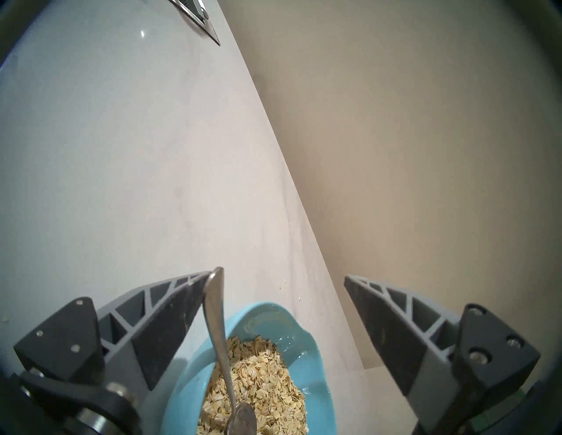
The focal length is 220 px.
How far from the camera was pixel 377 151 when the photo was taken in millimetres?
842

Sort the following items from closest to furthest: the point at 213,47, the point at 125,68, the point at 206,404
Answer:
the point at 206,404, the point at 125,68, the point at 213,47

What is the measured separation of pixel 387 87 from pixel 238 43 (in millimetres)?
630

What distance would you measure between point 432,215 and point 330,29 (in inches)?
34.52

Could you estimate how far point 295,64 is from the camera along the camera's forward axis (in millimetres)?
790

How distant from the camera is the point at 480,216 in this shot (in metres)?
0.833

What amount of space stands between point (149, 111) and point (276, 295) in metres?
0.273

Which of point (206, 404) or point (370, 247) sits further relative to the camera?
point (370, 247)

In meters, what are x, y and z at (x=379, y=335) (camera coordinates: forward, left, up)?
(0.081, -0.041, -0.049)

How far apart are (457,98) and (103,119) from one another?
3.601ft

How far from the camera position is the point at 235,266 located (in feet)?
0.764

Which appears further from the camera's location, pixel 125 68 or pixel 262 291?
pixel 262 291

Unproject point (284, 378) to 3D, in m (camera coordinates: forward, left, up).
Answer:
(0.205, -0.006, -0.169)

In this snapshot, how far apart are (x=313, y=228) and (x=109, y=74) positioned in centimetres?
91.7

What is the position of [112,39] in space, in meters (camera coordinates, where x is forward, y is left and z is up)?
(0.144, 0.151, 0.161)

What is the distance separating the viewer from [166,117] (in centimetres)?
20.1

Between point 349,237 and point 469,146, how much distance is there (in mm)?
643

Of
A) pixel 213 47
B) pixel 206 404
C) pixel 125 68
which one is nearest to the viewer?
pixel 206 404

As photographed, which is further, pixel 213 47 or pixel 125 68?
pixel 213 47

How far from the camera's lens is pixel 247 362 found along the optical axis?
0.169 metres

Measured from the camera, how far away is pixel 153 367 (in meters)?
0.065

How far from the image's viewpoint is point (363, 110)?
80.3 centimetres

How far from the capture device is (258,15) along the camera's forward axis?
0.746m
